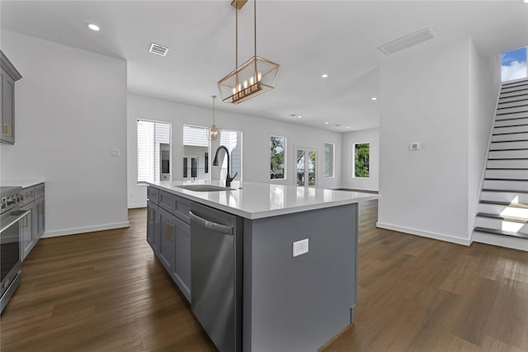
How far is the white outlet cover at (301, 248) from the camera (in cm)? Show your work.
Edges: (308, 238), (293, 256)
Actual span ≈ 12.8 cm
Span in the image = √((308 - 293)² + (256 - 238)²) = 23 px
Focal length ≈ 230 px
Depth = focal length × actual span / span in the image = 230 × 12.8 / 23 = 128.0 cm
